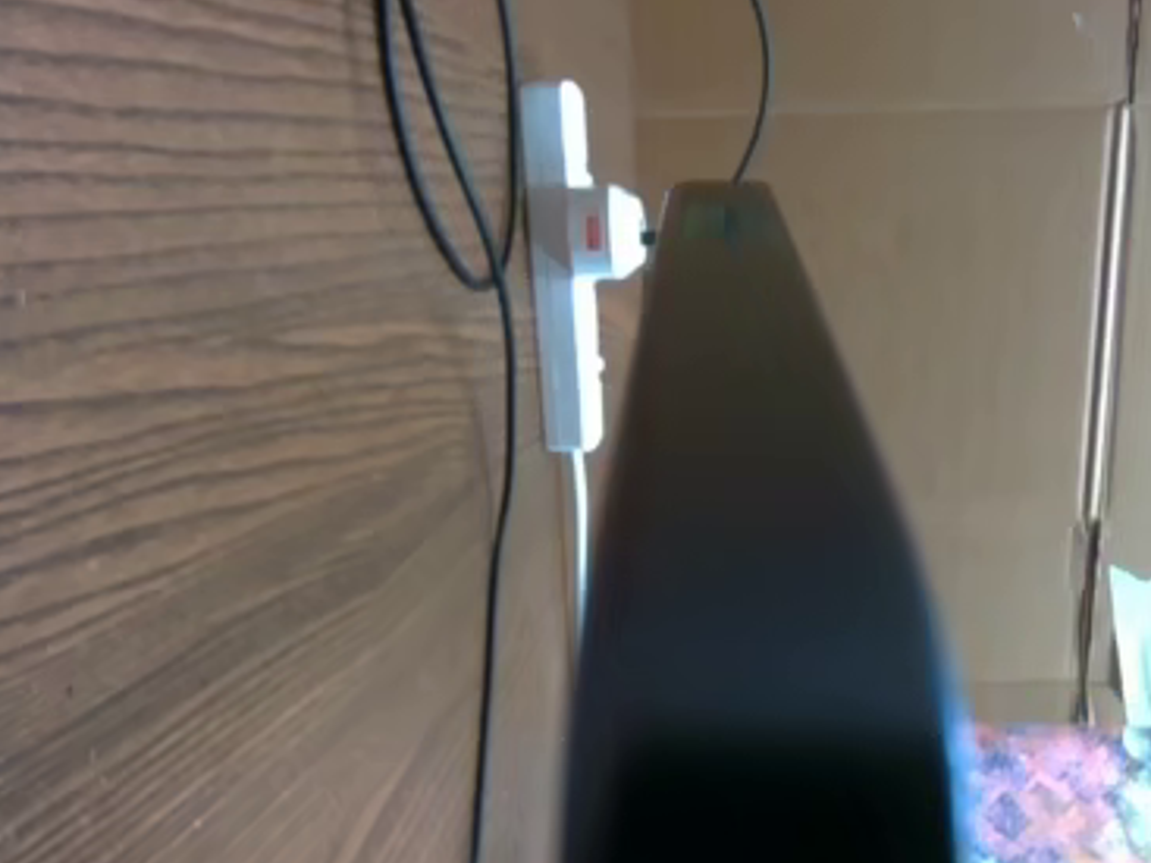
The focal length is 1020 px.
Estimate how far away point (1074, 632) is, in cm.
103.1
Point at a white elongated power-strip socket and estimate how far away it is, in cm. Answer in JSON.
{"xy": [588, 221], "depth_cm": 55.3}
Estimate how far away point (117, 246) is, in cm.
22.5
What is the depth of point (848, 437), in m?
0.06
